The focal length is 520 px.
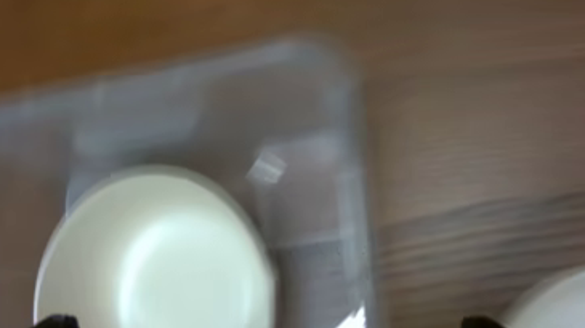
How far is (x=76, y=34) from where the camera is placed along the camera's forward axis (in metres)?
0.46

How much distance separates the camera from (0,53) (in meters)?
0.47

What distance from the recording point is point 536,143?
0.35 metres

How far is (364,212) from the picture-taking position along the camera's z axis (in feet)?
1.20

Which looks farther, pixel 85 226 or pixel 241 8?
pixel 241 8

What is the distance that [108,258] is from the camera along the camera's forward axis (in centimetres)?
36.3

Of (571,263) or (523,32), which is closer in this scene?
(571,263)

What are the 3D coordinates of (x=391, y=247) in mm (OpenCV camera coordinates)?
(66, 56, 358)

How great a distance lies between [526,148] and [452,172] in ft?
0.16

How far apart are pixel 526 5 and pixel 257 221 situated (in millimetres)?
241

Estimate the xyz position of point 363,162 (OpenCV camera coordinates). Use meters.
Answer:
(0.049, -0.001, 0.373)

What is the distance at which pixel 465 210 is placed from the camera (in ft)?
1.15

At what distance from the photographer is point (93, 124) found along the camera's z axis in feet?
1.10

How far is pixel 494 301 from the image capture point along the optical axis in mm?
337

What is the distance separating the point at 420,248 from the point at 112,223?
212 mm

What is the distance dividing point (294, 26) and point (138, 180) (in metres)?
0.17

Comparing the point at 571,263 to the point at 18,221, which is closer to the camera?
the point at 571,263

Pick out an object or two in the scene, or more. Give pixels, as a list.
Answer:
- container [358, 159]
